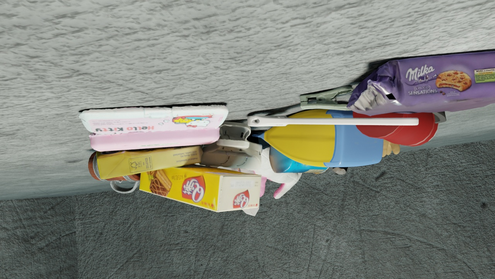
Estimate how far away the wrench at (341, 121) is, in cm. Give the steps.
Opposite edges: (246, 121), (419, 121)
Physical size across the view ~ 26.4 cm
Apparent size = 419 - 246 = 173 px
Focal length ~ 350 px
Depth = focal length * physical size / apparent size = 350 * 26.4 / 173 = 53.4 cm
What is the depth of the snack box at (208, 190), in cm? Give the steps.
Opposite edges: (140, 179), (259, 196)
Physical size across the view ~ 23.0 cm
Apparent size = sqrt((259 - 140)**2 + (196 - 179)**2) = 120 px
Depth = focal length * physical size / apparent size = 350 * 23.0 / 120 = 67.1 cm
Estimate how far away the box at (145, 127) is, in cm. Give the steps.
Opposite edges: (82, 124), (227, 115)
Physical size across the view ~ 22.2 cm
Apparent size = sqrt((227 - 82)**2 + (124 - 115)**2) = 145 px
Depth = focal length * physical size / apparent size = 350 * 22.2 / 145 = 53.6 cm
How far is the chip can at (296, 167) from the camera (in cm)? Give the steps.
Opposite edges: (269, 147), (327, 169)
Physical size across the view ~ 14.9 cm
Apparent size = sqrt((327 - 269)**2 + (169 - 147)**2) = 62 px
Depth = focal length * physical size / apparent size = 350 * 14.9 / 62 = 84.1 cm
